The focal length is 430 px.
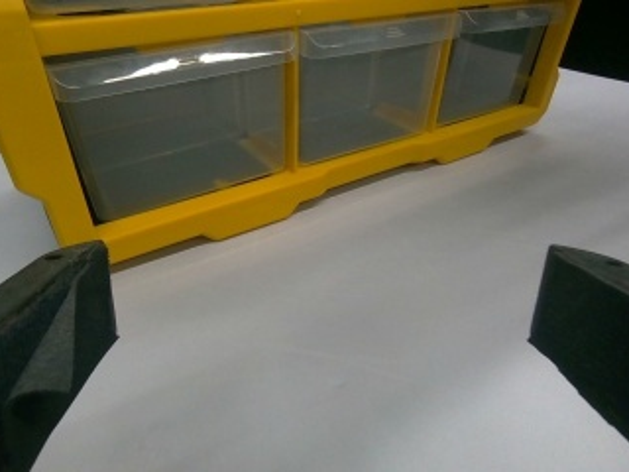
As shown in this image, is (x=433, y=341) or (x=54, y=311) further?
(x=433, y=341)

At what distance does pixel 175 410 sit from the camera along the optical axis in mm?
156

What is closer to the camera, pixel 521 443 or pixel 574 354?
pixel 574 354

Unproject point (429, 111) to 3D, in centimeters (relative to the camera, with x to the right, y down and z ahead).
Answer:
(8.2, -9.0, 31.5)

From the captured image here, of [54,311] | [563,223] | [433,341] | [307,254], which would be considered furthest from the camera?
[563,223]

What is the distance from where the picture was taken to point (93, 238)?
200 millimetres

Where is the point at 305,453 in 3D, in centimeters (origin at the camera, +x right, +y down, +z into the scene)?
(-0.3, 7.5, 14.7)

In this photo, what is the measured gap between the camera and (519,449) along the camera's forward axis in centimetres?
15.3

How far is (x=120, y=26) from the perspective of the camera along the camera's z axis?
16.6 centimetres

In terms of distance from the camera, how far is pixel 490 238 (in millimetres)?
260

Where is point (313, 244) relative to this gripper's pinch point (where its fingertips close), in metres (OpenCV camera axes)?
(-0.001, -0.002, 0.133)

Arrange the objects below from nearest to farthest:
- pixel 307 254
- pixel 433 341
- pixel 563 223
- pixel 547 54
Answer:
pixel 433 341, pixel 307 254, pixel 563 223, pixel 547 54

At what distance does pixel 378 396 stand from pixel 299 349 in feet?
0.124

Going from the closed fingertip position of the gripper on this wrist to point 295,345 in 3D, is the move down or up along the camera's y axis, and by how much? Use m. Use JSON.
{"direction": "down", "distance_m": 0.040}

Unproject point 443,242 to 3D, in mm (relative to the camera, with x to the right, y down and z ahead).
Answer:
(74, 4, 255)

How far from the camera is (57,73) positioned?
0.525ft

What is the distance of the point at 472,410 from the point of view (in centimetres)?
16.5

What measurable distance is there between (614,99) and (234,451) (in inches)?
20.92

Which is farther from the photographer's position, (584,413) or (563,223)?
(563,223)

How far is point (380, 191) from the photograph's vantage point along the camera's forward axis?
301mm

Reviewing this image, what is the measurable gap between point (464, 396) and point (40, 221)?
256 millimetres

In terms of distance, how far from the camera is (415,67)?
28.5 cm

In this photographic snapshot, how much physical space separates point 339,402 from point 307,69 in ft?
0.563

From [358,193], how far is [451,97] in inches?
4.13

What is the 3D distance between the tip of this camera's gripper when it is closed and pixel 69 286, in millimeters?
60

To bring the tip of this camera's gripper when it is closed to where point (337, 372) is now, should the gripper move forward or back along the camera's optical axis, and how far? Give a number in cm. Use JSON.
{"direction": "forward", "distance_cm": 6.1}

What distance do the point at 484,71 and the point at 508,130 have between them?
0.060 m
